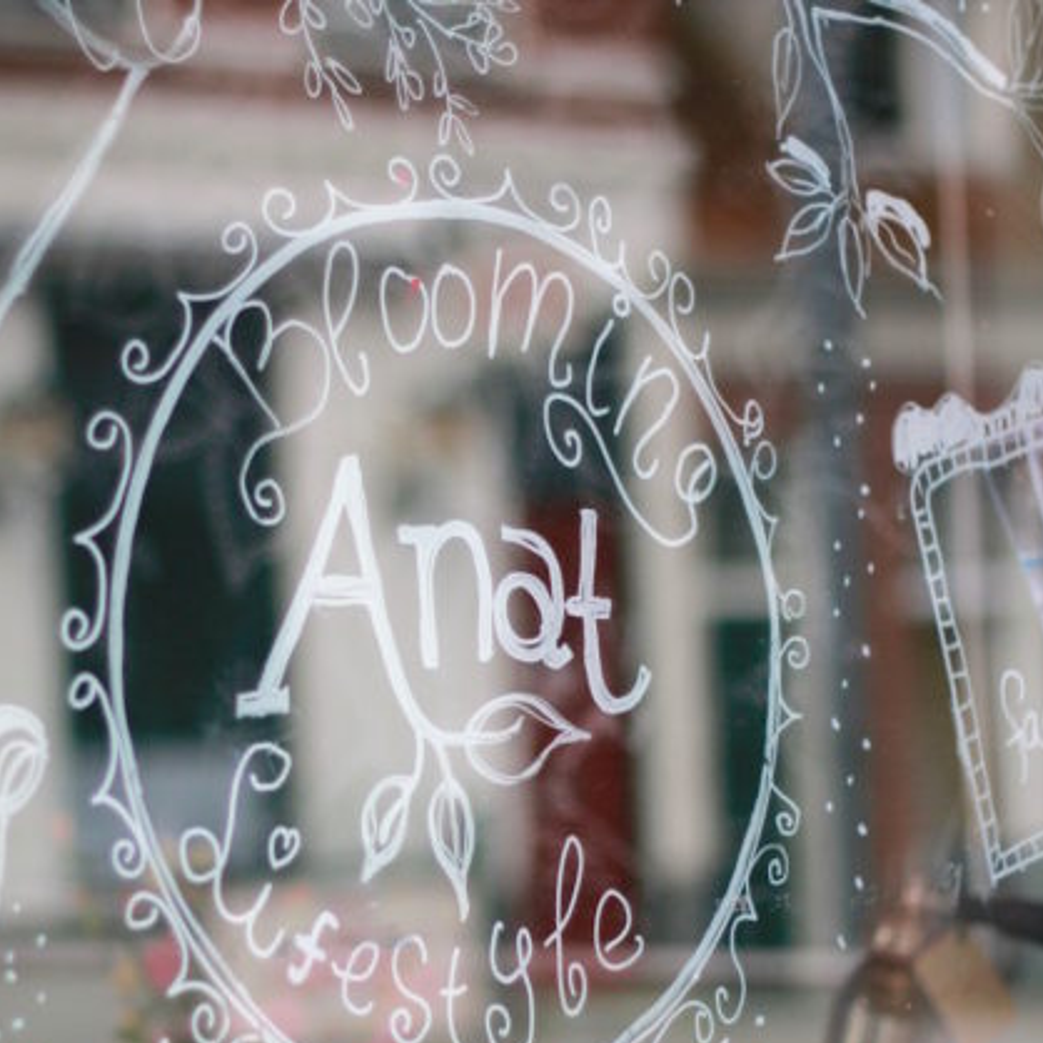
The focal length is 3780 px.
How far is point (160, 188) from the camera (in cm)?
184.5
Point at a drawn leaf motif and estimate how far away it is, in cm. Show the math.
Position in the image: (452, 837)
Edges: (447, 774), (462, 916)
Size in the image = sqrt((462 - 447)^2 + (916 - 774)^2) = 143 px
Physical size: about 7.5 cm
Depth = focal length * physical size / size in the image = 3780 * 7.5 / 143 = 198.3 cm
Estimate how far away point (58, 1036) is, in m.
1.779
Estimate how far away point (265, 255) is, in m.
1.900
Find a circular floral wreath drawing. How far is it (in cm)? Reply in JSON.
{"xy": [263, 500], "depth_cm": 188.9}
